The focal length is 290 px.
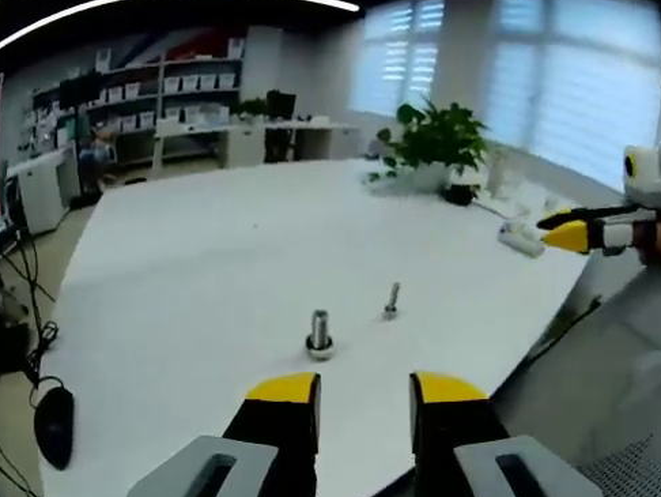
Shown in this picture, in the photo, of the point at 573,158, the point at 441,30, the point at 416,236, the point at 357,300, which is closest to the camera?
the point at 357,300

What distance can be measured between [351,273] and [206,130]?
3.056 meters

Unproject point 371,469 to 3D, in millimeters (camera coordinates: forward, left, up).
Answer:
(223, -34, -218)

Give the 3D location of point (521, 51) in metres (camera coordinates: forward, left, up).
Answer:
(1.822, -1.764, 1.914)

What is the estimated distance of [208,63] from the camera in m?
4.485

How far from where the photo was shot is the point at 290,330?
0.397 metres

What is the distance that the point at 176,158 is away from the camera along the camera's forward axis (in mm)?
4720

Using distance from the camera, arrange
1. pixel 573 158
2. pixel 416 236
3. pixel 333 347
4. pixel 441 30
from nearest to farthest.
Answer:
1. pixel 333 347
2. pixel 416 236
3. pixel 573 158
4. pixel 441 30

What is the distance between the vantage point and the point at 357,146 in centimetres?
389.2

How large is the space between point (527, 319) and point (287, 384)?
50.1cm

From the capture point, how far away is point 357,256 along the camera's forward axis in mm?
590

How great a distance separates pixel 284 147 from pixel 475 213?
370.1 cm

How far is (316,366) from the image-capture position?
0.343 metres

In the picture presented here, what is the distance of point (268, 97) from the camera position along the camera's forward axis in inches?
163.02

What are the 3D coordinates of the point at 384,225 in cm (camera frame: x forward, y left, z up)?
(74.7, -14.0, 6.1)

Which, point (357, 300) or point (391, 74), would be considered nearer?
point (357, 300)

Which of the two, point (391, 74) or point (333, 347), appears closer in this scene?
point (333, 347)

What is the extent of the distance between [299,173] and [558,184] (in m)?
2.224

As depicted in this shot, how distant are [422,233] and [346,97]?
450.6cm

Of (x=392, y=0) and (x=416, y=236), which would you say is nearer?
(x=416, y=236)

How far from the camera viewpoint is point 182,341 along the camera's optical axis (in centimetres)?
35.5

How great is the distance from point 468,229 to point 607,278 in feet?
6.324

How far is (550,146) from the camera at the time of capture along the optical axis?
1882 millimetres
